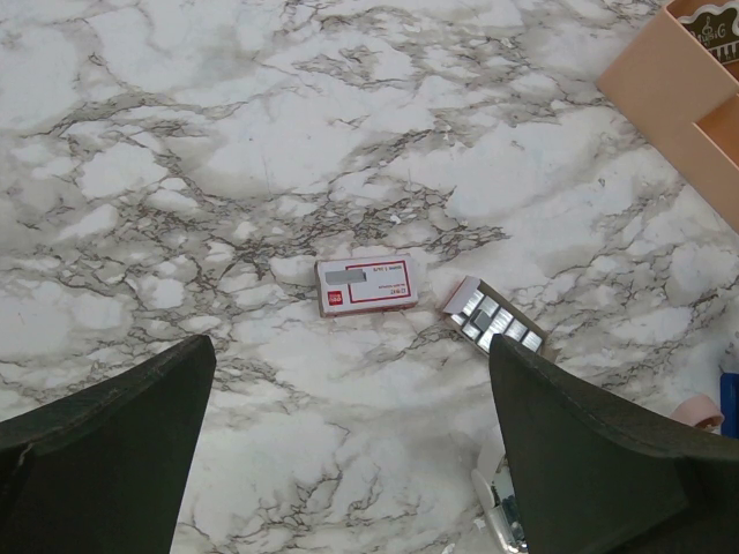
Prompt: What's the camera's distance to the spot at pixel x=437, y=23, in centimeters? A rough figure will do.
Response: 44

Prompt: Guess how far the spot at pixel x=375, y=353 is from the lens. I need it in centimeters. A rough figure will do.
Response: 35

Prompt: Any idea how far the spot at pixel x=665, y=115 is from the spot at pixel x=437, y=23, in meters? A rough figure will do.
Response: 0.21

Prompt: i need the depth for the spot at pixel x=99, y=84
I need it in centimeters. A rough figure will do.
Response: 37

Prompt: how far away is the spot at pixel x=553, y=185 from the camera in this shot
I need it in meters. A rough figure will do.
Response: 0.41

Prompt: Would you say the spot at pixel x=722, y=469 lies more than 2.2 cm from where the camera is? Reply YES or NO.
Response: YES

